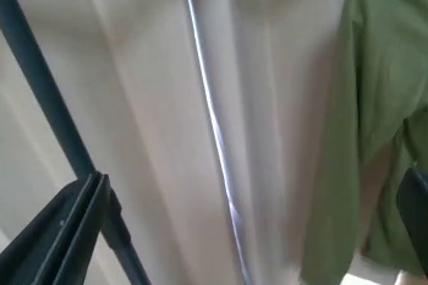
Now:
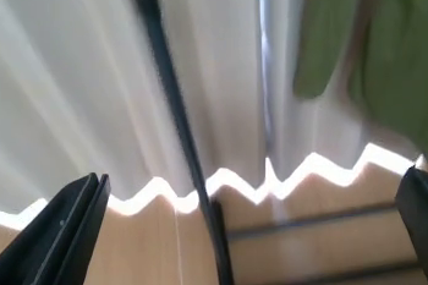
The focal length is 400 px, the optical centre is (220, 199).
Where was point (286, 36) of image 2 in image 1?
[250, 205]
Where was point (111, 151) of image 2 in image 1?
out of view
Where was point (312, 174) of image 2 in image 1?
out of view
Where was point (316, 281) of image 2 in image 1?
out of view
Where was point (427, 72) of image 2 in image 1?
[383, 237]
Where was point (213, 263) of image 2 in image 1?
out of view
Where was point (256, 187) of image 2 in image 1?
out of view
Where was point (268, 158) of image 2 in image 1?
out of view
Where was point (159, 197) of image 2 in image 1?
out of view
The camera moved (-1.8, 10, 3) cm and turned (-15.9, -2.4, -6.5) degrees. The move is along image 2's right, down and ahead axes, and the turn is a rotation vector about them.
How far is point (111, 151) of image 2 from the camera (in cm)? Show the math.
Same point in image 1: out of view, so can't triangulate
Estimated depth ≈ 93.8 cm
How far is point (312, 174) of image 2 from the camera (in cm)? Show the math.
Same point in image 1: out of view, so can't triangulate
Estimated depth ≈ 114.5 cm
